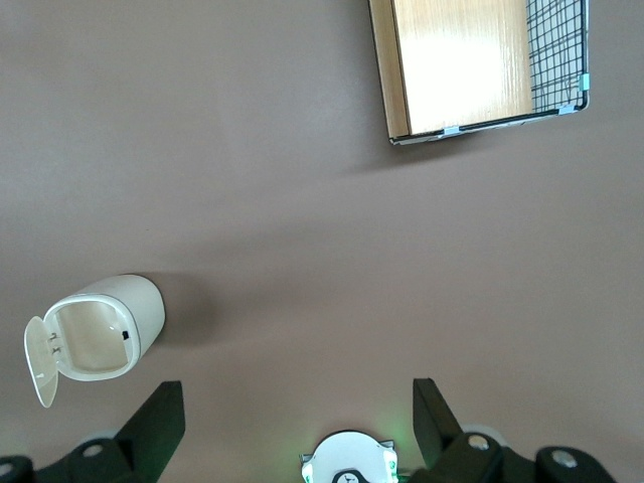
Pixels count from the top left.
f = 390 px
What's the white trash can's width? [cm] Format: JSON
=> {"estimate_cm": 13.6}
